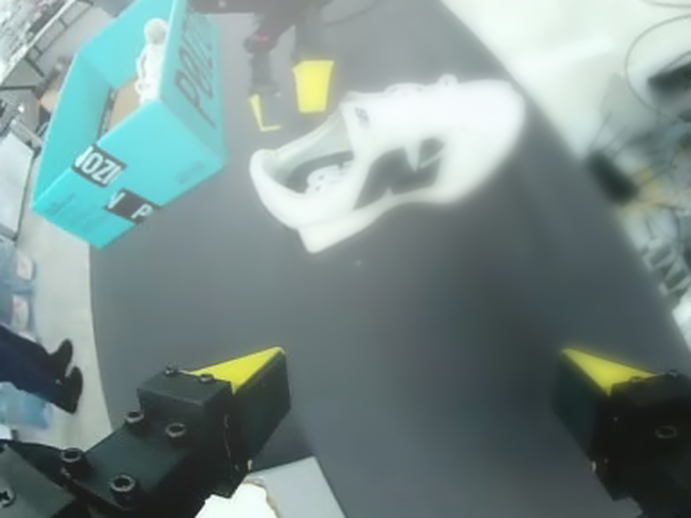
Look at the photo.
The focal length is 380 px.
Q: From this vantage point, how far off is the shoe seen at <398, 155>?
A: The camera is separated from the shoe seen at <398, 155> by 13.0 inches.
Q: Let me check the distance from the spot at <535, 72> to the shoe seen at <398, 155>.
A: The distance of the spot at <535, 72> from the shoe seen at <398, 155> is about 51.9 inches.
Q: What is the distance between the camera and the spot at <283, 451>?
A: The distance from the camera to the spot at <283, 451> comes out to 14.3 inches.
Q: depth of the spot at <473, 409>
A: The image puts the spot at <473, 409> at a depth of 12.6 inches.
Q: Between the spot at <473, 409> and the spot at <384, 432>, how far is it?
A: The distance separating the spot at <384, 432> and the spot at <473, 409> is roughly 3.5 inches.
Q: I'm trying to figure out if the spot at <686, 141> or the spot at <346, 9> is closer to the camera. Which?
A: From the camera's viewpoint, the closer of the spot at <686, 141> and the spot at <346, 9> is the spot at <346, 9>.
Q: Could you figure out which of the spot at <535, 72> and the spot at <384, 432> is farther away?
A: From the camera's viewpoint, the farther of the spot at <535, 72> and the spot at <384, 432> is the spot at <535, 72>.
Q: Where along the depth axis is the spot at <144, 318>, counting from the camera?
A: Along the camera's viewing axis, the spot at <144, 318> is 18.5 inches out.
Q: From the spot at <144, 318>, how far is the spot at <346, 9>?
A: In the real scene, the spot at <144, 318> and the spot at <346, 9> are separated by 22.7 inches, point to point.
